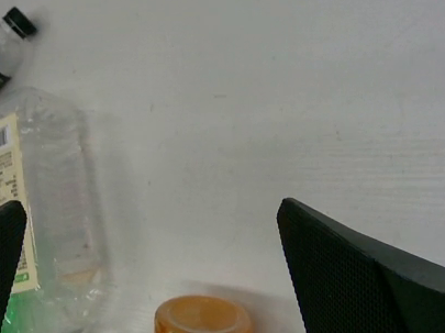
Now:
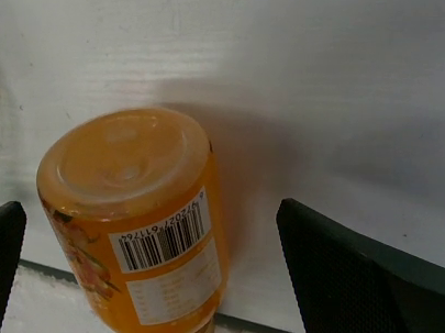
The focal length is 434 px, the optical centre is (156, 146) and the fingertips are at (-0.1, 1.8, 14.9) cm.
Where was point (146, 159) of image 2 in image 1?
[220, 320]
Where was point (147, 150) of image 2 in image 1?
[220, 316]
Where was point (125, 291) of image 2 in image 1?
out of view
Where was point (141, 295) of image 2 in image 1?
out of view
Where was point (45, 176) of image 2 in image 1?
[164, 316]
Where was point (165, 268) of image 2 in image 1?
out of view
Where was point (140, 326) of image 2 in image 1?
out of view
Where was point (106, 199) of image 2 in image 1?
out of view
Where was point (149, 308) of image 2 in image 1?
out of view
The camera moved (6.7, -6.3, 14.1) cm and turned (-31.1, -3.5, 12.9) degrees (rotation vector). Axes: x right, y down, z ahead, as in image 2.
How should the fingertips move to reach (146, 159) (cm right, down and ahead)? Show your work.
Match in image 1: (220, 320)
Lens distortion: small
With the camera's turn undone = (220, 320) rotated by (31.1, 3.5, -12.9) degrees = (253, 57)
Shift in x = 253 - 146 = 107 px
Pixels from centre = 253 - 156 = 97 px
Depth = (focal length * move right - pixels from centre * move ahead) / shift = (434 * 6.7 - 97 * 14.1) / 107 = (2907.8 - 1367.7) / 107 = 1540.1 / 107 = 14.4 cm
Right of the camera = (x - centre x) * depth / focal length = (146 - 156) * 14.4 / 434 = -0.3 cm
Down from the camera = (y - centre y) * depth / focal length = (159 - 146) * 14.4 / 434 = 0.4 cm
Offset = (right, down, depth) - fingertips = (-0.3, 0.4, 14.4) - (-0.1, 1.8, 14.9) = (-0.2, -1.4, -0.5) cm
Between the fingers? maybe
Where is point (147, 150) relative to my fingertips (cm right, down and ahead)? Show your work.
Match in image 1: (220, 316)
Lens distortion: small
With the camera's turn undone = (220, 316) rotated by (31.1, 3.5, -12.9) degrees = (253, 53)
Shift in x = 253 - 147 = 106 px
Pixels from centre = 253 - 156 = 97 px
Depth = (focal length * move right - pixels from centre * move ahead) / shift = (434 * 6.7 - 97 * 14.1) / 106 = (2907.8 - 1367.7) / 106 = 1540.1 / 106 = 14.5 cm
Right of the camera = (x - centre x) * depth / focal length = (147 - 156) * 14.5 / 434 = -0.3 cm
Down from the camera = (y - centre y) * depth / focal length = (150 - 146) * 14.5 / 434 = 0.1 cm
Offset = (right, down, depth) - fingertips = (-0.3, 0.1, 14.5) - (-0.1, 1.8, 14.9) = (-0.2, -1.7, -0.4) cm
Between the fingers? maybe
